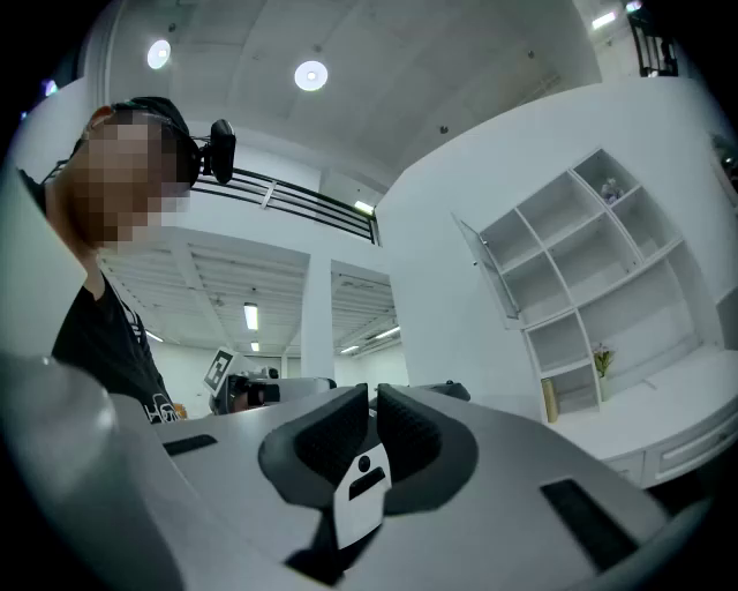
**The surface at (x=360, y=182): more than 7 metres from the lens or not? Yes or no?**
no

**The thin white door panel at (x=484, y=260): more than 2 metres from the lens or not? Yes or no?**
no

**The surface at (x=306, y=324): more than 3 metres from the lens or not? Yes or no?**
no

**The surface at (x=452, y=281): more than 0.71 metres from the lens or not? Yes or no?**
yes

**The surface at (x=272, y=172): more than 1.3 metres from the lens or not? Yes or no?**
yes

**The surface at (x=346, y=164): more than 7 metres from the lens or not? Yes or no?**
no

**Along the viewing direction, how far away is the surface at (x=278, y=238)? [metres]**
1.54

